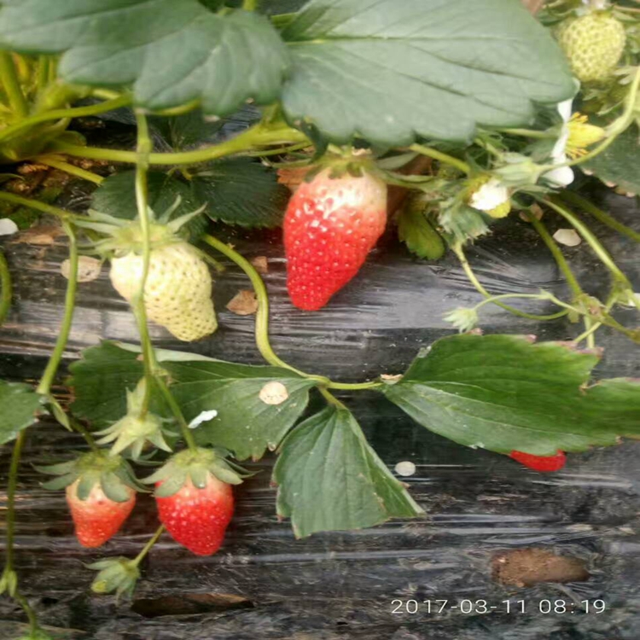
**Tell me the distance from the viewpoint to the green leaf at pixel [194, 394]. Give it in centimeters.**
I'd estimate 35.3 cm.

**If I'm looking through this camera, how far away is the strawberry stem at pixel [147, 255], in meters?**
Estimated at 0.295 m.

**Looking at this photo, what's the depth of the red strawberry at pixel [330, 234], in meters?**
The depth is 0.326 m.

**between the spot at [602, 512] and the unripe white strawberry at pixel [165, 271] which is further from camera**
The spot at [602, 512] sits farther back.

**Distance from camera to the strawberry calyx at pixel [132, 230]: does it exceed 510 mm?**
No.

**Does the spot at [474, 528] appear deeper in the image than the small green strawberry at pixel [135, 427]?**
Yes.

